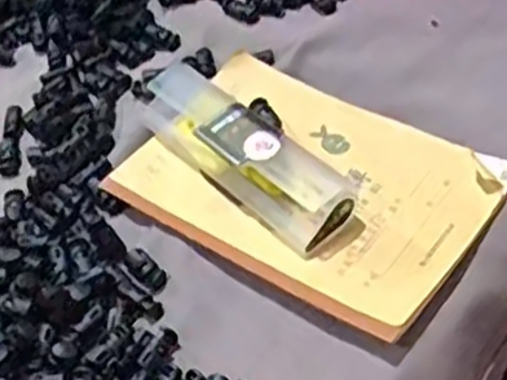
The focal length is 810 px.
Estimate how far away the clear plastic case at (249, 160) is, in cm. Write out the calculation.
Opposite edges: (153, 77), (339, 230)
True size ≈ 14.5 cm
Size in the image = √((339 - 153)² + (230 - 77)²) = 241 px
Distance from the camera = focal length · true size / size in the image = 810 · 14.5 / 241 = 48.7 cm
